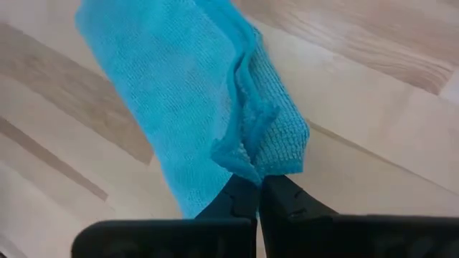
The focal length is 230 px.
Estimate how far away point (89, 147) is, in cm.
20.7
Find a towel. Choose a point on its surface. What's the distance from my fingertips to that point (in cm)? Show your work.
Where the fingertips would meet: at (252, 169), depth ≈ 10.9 cm
Towel: at (179, 53), depth ≈ 16.5 cm
Forward = object depth - fingertip depth = 16.5 - 10.9 = 5.6 cm
Right of the fingertips ≈ -4.6 cm
Down from the fingertips ≈ -7.3 cm
Straight-line distance = sqrt(forward^2 + right^2 + down^2) = sqrt(5.6^2 + (-4.6)^2 + (-7.3)^2) = 10.3 cm
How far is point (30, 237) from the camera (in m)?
0.239
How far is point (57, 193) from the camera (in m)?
0.223
